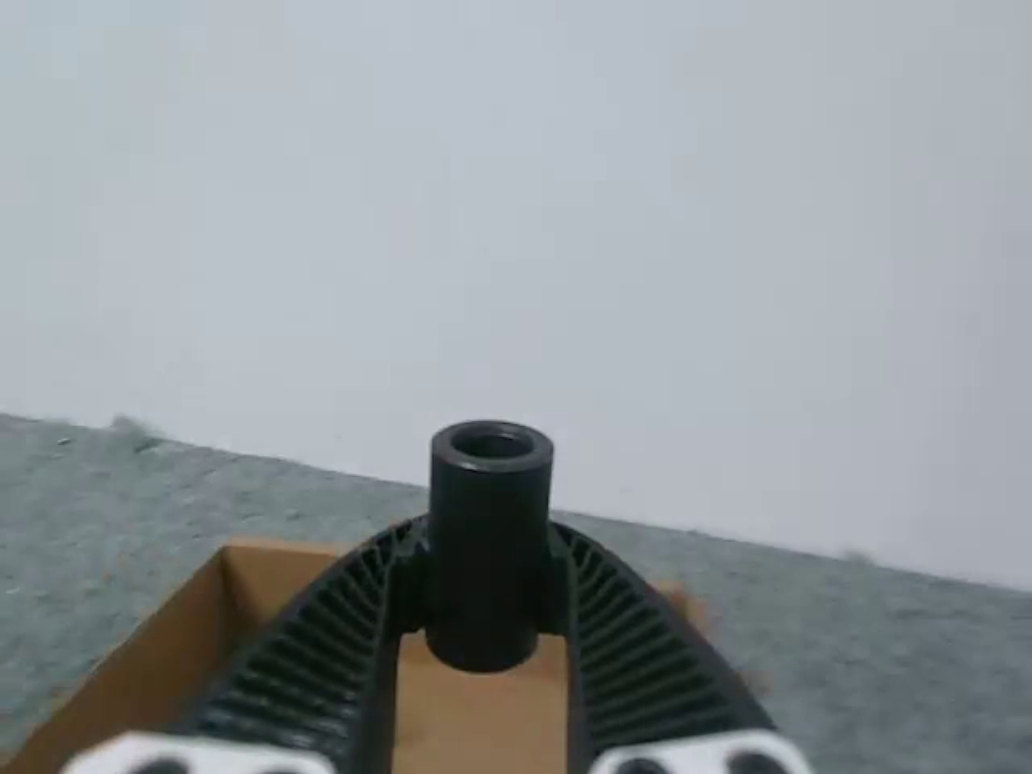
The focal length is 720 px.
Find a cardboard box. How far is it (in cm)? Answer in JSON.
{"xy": [500, 724], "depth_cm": 22.9}
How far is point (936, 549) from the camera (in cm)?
31.6
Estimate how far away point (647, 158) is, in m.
0.31
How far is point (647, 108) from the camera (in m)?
0.30
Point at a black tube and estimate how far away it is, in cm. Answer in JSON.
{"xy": [489, 466], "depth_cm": 10.4}
